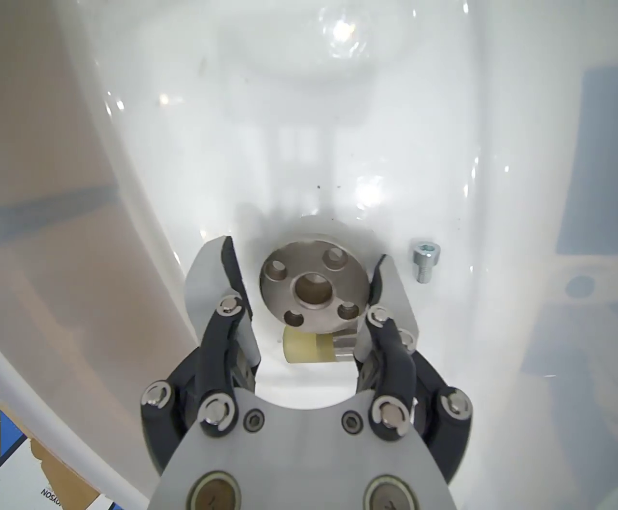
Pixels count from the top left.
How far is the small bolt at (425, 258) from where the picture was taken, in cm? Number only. 11.4
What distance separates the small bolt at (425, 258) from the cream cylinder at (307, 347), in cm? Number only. 8.3
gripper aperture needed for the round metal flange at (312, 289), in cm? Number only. 5.6
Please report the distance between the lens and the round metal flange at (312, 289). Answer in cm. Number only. 12.4
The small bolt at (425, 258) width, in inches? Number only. 0.5
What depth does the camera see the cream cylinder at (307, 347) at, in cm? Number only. 14.0
